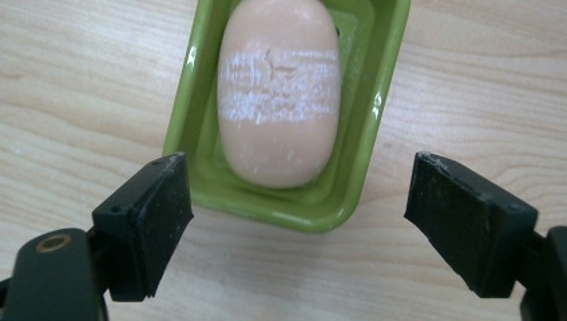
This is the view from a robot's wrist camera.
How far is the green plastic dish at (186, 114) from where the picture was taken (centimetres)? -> about 13.2cm
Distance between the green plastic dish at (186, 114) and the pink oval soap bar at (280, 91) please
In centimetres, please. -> about 4.4cm
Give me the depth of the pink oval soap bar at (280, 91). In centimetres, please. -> about 12.5cm
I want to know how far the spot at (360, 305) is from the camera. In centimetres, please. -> about 17.5cm
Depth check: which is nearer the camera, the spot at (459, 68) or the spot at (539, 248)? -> the spot at (539, 248)
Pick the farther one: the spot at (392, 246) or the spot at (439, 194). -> the spot at (392, 246)
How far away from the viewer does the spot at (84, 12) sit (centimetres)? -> about 16.3cm
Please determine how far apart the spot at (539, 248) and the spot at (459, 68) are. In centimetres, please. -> about 12.9cm
